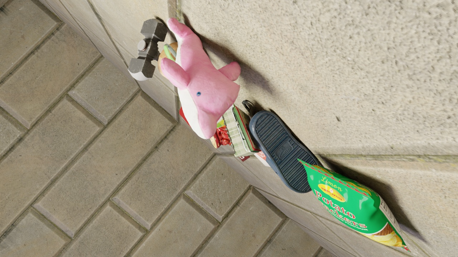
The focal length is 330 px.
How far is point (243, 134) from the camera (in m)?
0.81
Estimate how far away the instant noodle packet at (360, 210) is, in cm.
73.7
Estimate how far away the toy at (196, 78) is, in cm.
64.0
